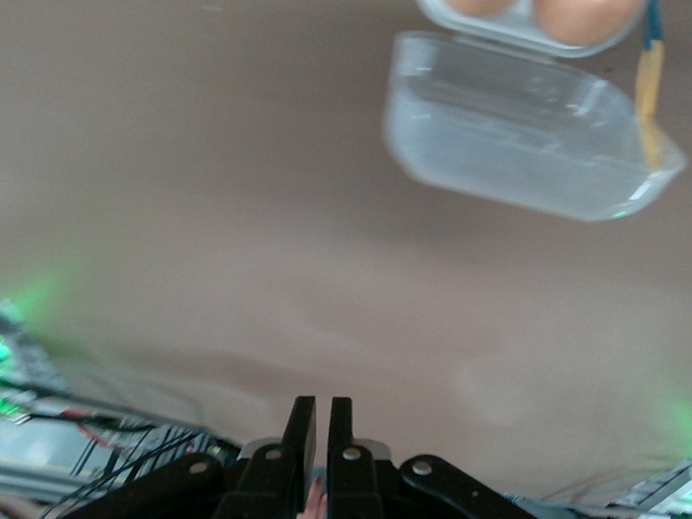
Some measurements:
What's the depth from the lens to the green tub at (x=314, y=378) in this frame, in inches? No green tub visible.
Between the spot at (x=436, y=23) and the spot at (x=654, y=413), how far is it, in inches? 18.5 inches.
